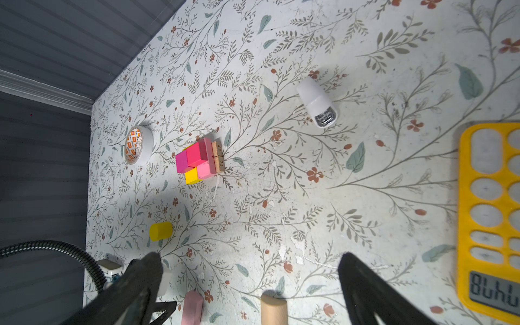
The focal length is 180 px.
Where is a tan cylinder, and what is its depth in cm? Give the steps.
Location: (273, 309)
Edge pixels: (260, 309), (287, 309)
Span in pixels = 287 - 260 = 27 px
True span: about 3.3 cm
Distance from the camera = focal length * true span / span in pixels = 180 * 3.3 / 27 = 22.0 cm
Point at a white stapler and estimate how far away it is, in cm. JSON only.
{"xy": [317, 103], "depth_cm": 19.3}
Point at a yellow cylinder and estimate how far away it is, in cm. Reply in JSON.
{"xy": [160, 231], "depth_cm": 34.4}
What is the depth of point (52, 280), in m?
0.555
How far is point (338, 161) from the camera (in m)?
0.218
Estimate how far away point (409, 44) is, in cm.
19.4
